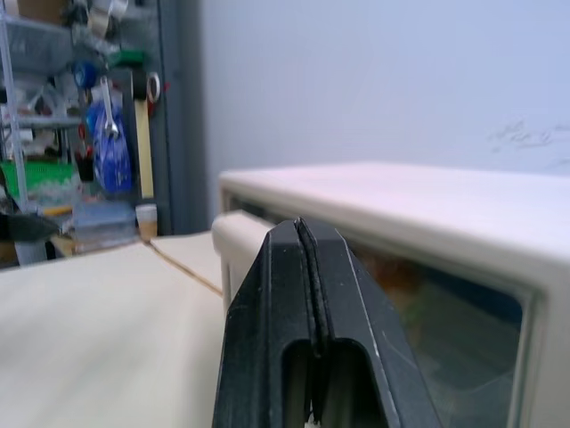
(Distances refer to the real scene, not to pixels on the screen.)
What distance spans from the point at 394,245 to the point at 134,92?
1.02 m

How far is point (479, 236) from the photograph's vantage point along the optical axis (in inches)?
4.92

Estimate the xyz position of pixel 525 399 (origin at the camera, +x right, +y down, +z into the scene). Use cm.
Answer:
(8.7, 6.6, 12.3)

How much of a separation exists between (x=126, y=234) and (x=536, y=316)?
115.3 cm

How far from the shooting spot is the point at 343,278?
0.07 m

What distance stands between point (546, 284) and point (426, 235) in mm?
44

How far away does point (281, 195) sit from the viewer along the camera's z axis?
0.770ft

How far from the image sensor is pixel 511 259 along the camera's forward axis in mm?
116

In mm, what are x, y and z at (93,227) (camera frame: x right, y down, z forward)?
(-563, 46, 1063)

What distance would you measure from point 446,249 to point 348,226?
0.06m

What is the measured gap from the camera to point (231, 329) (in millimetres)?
61

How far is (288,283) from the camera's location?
65 mm

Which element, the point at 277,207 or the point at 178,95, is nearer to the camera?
the point at 277,207

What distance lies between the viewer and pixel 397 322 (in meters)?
0.06

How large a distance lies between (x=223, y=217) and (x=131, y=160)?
1.01 metres

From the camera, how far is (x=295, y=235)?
3.20 inches

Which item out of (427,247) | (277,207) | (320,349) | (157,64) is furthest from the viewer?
(157,64)

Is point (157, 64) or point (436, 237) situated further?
point (157, 64)

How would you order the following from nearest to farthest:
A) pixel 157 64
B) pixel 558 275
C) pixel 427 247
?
pixel 558 275 → pixel 427 247 → pixel 157 64

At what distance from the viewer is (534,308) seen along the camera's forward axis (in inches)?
4.60

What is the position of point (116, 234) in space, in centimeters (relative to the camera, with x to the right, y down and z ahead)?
(-51.3, 6.7, 110.1)

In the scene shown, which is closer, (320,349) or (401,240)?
(320,349)

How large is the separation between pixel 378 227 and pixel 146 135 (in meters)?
1.01
